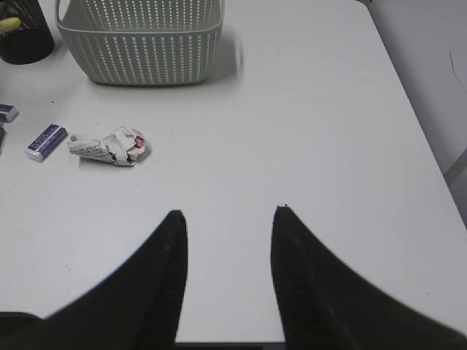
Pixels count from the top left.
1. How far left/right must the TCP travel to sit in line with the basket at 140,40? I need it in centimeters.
Should be 10.1 centimeters to the left.
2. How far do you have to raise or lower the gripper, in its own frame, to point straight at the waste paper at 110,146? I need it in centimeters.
You'd move 7.9 centimeters down.
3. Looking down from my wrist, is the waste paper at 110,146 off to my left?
Yes.
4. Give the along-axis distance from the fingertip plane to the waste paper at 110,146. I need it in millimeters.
Looks like 279 millimeters.
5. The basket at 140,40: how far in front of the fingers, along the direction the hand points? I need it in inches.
Around 13.9 inches forward.
